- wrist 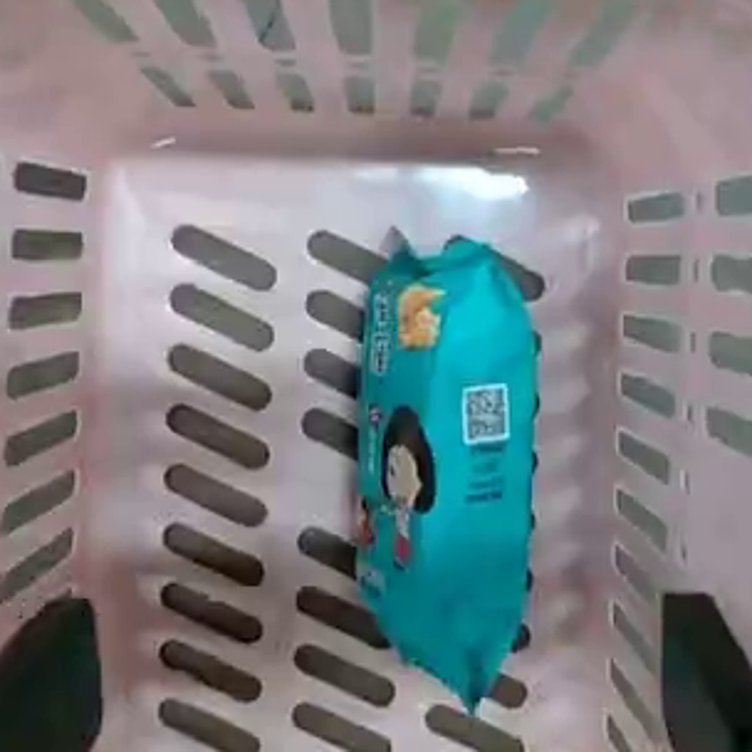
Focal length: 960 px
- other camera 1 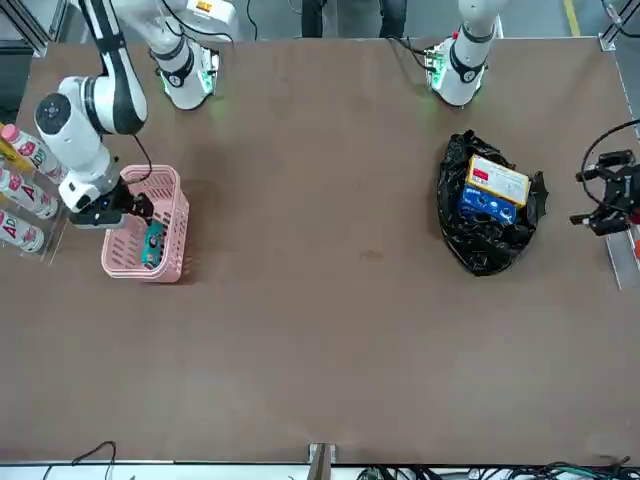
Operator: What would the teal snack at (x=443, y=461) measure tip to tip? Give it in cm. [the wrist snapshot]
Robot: approx. 11.3 cm
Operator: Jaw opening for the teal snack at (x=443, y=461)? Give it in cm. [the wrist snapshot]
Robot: approx. 4.9 cm
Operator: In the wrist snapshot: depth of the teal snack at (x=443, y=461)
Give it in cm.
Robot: approx. 24.6 cm
